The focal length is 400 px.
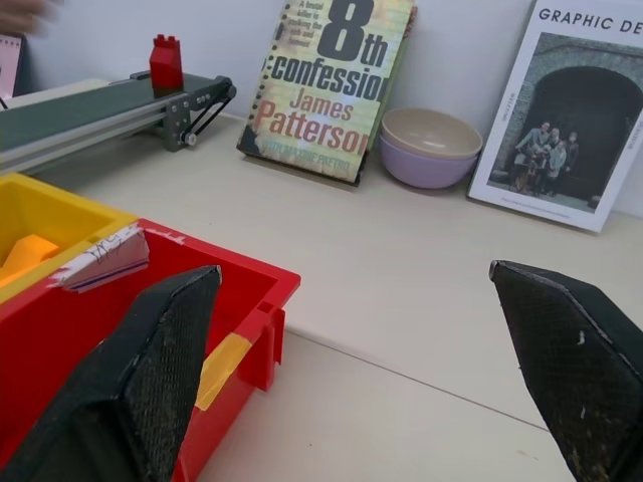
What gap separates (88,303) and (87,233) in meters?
0.075

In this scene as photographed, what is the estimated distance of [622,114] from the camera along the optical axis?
0.464 m

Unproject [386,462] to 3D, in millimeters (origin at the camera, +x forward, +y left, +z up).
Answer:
(222, -40, -127)

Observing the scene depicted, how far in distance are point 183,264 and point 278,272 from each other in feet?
0.204

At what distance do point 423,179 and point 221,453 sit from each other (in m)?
0.411

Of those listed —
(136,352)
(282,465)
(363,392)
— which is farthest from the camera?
(363,392)

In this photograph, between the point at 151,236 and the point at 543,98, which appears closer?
the point at 151,236

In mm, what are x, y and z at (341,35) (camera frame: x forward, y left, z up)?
(503, -32, 265)

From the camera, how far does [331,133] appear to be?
507 mm

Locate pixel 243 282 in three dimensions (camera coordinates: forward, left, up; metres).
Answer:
(0.232, 0.043, -0.025)

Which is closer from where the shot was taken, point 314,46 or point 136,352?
point 136,352

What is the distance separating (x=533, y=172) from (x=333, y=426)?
424 mm

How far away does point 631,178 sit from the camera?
0.527 meters

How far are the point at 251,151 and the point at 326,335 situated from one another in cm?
32.5

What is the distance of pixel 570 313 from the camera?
71mm

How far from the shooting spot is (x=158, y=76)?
51.5 centimetres

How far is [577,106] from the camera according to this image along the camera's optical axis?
474mm

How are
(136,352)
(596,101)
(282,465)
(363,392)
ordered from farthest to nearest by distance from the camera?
(596,101) > (363,392) > (282,465) > (136,352)

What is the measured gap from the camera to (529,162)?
1.630ft

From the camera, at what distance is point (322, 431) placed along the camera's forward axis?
0.233m

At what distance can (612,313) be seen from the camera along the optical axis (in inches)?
2.69

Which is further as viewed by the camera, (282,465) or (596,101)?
(596,101)

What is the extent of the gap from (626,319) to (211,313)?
85mm
